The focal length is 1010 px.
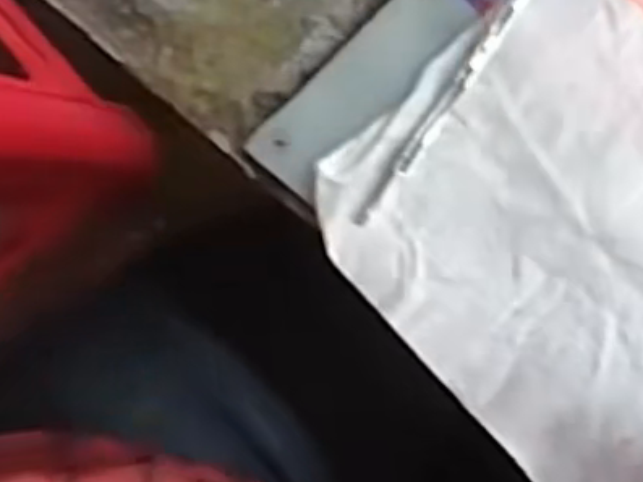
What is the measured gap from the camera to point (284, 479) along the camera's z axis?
462 mm

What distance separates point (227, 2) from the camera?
1.209 feet

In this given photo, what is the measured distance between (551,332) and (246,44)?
0.152 m

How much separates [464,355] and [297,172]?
0.291 feet

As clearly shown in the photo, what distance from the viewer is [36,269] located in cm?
90.1

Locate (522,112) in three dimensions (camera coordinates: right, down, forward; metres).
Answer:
(0.073, -0.047, 0.362)

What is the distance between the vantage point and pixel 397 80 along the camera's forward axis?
1.185 feet

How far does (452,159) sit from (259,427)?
0.167m

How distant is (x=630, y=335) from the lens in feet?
1.201

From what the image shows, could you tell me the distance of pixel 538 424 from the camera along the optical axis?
365 millimetres

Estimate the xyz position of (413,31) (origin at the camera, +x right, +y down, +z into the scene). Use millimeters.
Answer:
(33, -76, 362)

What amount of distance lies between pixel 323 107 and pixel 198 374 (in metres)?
0.151

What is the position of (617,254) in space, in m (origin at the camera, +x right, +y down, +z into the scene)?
(0.109, 0.005, 0.365)

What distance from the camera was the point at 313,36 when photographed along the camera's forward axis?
0.369 metres

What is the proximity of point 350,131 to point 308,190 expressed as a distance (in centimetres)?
2.6

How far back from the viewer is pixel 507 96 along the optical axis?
1.188 ft

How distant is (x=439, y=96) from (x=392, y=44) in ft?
0.084

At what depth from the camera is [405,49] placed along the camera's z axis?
1.189ft
